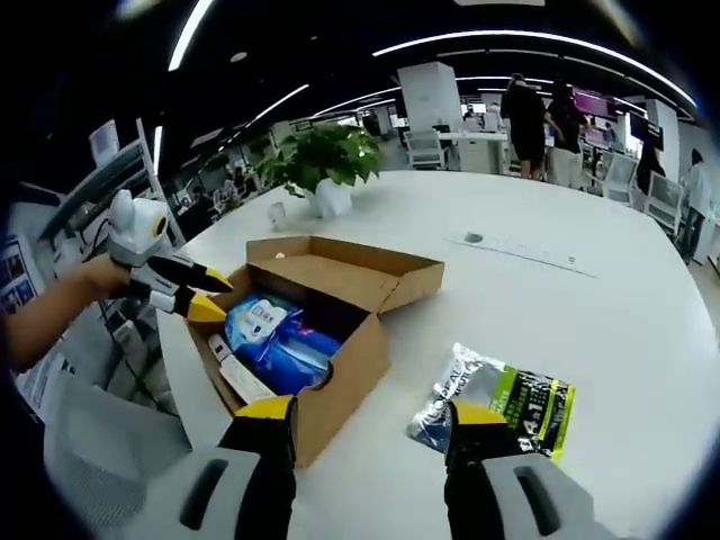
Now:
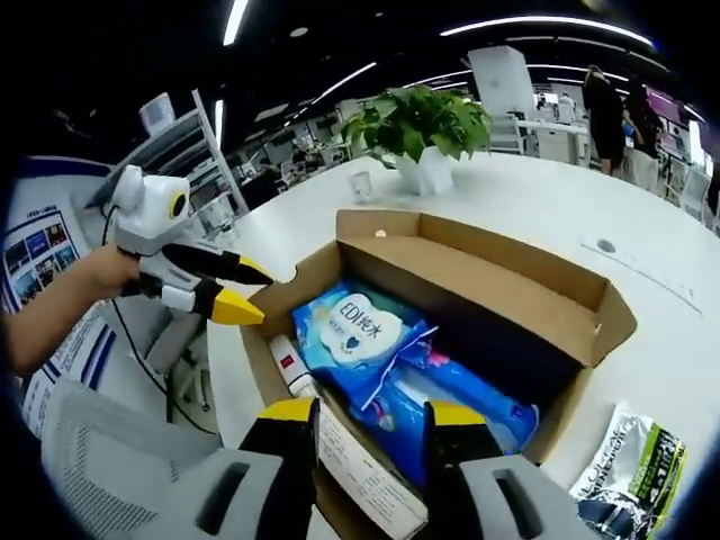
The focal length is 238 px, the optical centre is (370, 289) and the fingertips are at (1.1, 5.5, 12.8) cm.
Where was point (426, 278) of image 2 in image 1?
[297, 281]
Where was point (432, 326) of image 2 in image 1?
[299, 310]
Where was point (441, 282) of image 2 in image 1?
[304, 283]
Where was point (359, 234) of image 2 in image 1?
[263, 257]
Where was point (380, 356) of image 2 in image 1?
[271, 332]
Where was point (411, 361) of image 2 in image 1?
[286, 331]
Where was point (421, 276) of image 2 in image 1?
[294, 281]
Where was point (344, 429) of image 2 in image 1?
[248, 371]
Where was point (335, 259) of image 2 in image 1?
[247, 277]
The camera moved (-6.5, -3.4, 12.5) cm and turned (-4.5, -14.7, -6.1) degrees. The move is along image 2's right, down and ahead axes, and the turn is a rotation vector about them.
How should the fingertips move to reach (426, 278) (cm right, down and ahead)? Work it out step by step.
Match in image 1: (297, 281)
Lens distortion: too large to triangulate
Depth by eye ≈ 18.8 cm
Right of the camera ≈ 4.6 cm
Down from the camera ≈ -0.9 cm
Offset = (right, down, depth) - fingertips = (4.6, -0.9, 18.8) - (1.1, 5.5, 12.8) = (3.5, -6.4, 6.0) cm
Between the fingers? no
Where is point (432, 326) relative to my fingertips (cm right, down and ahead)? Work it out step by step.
Match in image 1: (299, 310)
Lens distortion: small
Without the rotation = (299, 310) rotated by (4.5, 14.7, 6.1) degrees = (361, 287)
Shift in x = 361 - 432 = -71 px
Pixels from centre = 361 - 370 = -9 px
Depth = (focal length × move right - pixels from centre × move ahead) / shift = (238 × (-6.5) - (-9) × 12.5) / (-71) = (-1547 - (-112.5)) / (-71) = -1434.5 / (-71) = 20.2 cm
Right of the camera ≈ 5.5 cm
Down from the camera ≈ 3.3 cm
Offset = (right, down, depth) - fingertips = (5.5, 3.3, 20.2) - (1.1, 5.5, 12.8) = (4.4, -2.2, 7.4) cm
Between the fingers? no
